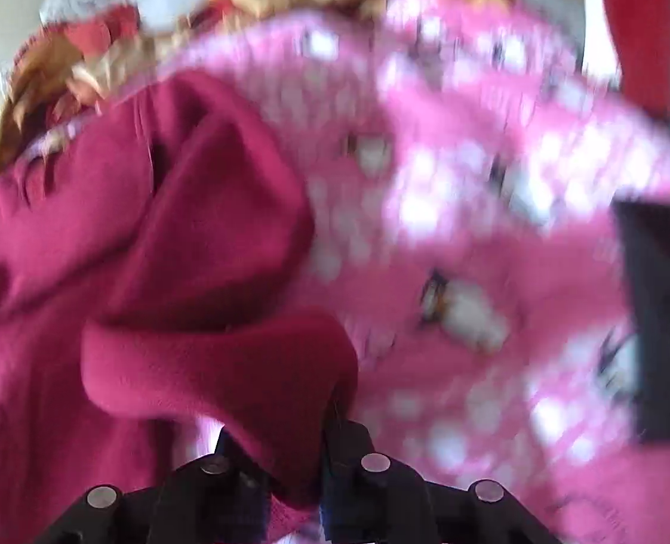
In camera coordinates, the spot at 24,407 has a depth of 172 millimeters.
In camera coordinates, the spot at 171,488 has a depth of 62 millimeters.
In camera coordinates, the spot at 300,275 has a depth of 207 millimeters.
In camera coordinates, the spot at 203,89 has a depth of 248 millimeters.
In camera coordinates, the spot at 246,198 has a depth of 214 millimeters.
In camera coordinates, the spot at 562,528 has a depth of 121 millimeters.
